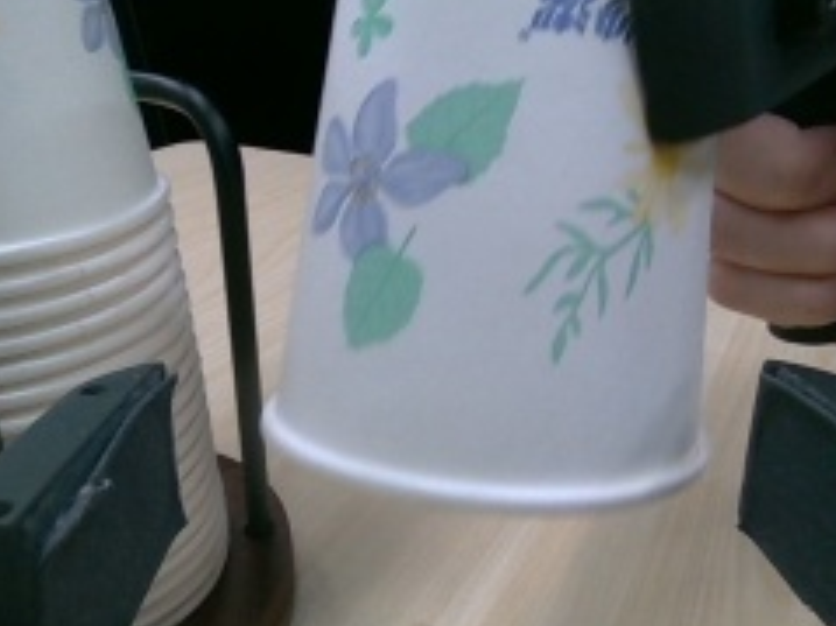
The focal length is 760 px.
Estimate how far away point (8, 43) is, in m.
0.122
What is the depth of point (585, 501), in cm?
9.8
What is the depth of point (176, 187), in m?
0.563
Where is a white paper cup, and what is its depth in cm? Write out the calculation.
Location: (494, 375)
Edges: (311, 216), (706, 225)
Size in the image = sqrt((706 - 311)^2 + (225 - 216)^2) = 395 px
Physical size ≈ 5.4 cm
Distance from the camera = focal length * physical size / size in the image = 760 * 5.4 / 395 = 10.4 cm
